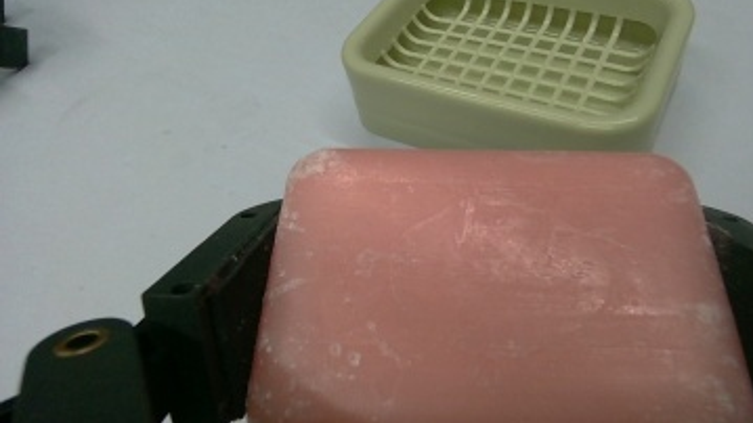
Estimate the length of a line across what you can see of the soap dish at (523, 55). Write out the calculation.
Actual span ~ 12.2 cm
Edge pixels: (342, 51), (680, 57)
Span in the image = sqrt((680 - 342)**2 + (57 - 51)**2) = 338 px
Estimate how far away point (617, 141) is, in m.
0.14
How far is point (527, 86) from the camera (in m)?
0.18
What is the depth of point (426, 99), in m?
0.16
